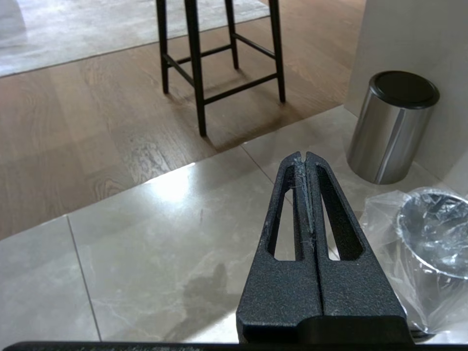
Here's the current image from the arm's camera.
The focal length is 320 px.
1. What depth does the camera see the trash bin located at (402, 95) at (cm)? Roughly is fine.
approx. 94 cm
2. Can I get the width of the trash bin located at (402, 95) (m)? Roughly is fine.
approx. 0.20 m
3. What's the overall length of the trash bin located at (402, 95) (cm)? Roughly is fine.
approx. 38 cm
